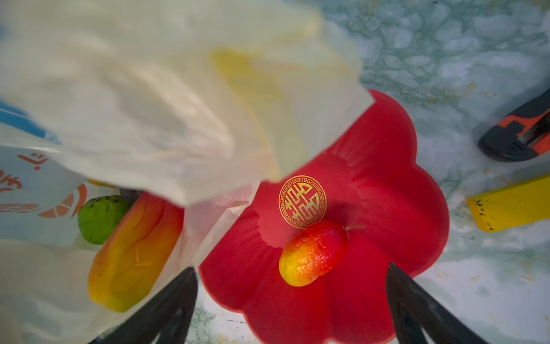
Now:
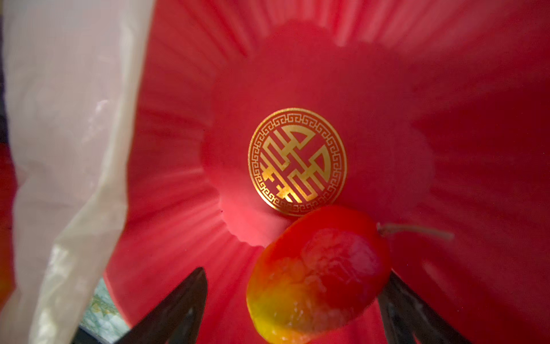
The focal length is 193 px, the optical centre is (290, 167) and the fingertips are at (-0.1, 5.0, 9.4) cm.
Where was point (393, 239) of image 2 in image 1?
[349, 232]
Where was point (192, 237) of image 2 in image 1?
[240, 240]
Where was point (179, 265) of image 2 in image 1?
[232, 255]
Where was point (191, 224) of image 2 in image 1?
[241, 232]
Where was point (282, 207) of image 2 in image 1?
[294, 223]
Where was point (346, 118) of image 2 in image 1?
[326, 182]
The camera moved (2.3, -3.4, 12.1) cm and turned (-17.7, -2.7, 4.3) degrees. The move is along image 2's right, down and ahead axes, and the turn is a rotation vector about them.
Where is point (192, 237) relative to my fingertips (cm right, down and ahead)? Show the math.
Same point in image 1: (240, 240)
Lens distortion: small
Without the rotation = (240, 240) rotated by (17.7, 2.7, -4.3) degrees = (256, 180)
Disparity in x = 256 − 192 = 64 px
Pixels from centre = 256 − 290 = -34 px
Depth = (focal length × move right − pixels from centre × move ahead) / disparity = (193 × 2.3 − (-34) × 12.1) / 64 = (443.9 − (-411.4)) / 64 = 855.3 / 64 = 13.4 cm
Right of the camera ≈ -6.9 cm
Down from the camera ≈ 4.6 cm
From the fingertips = (right, down, depth) − fingertips = (-6.9, 4.6, 13.4) − (-0.1, 5.0, 9.4) = (-6.8, -0.4, 4.0) cm
Is that point where the fingertips would close? no
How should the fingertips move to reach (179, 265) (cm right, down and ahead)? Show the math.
Same point in image 1: (232, 255)
Lens distortion: small
Without the rotation = (232, 255) rotated by (17.7, 2.7, -4.3) degrees = (250, 193)
Disparity in y = 193 − 265 = -72 px
Pixels from centre = 193 − 167 = 26 px
Depth = (focal length × move down − pixels from centre × move ahead) / disparity = (193 × (-3.4) − 26 × 12.1) / (-72) = (-656.2 − 314.6) / (-72) = -970.8 / (-72) = 13.5 cm
Right of the camera ≈ -7.8 cm
Down from the camera ≈ 6.5 cm
From the fingertips = (right, down, depth) − fingertips = (-7.8, 6.5, 13.5) − (-0.1, 5.0, 9.4) = (-7.7, 1.5, 4.1) cm
Is that point where the fingertips would close? no
